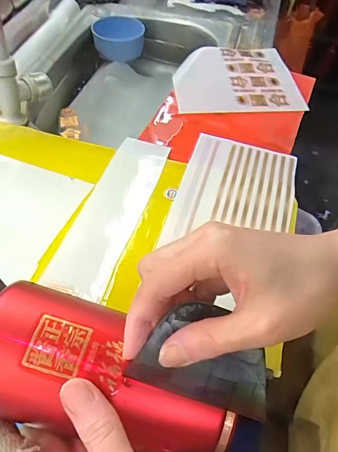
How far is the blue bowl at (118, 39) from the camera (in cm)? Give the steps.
Edges: (91, 30), (145, 30)
Physical size ≈ 11.9 cm
Apparent size = 145 − 91 = 54 px
Focal length ≈ 340 px
Depth = focal length × physical size ÷ apparent size = 340 × 11.9 ÷ 54 = 74.9 cm
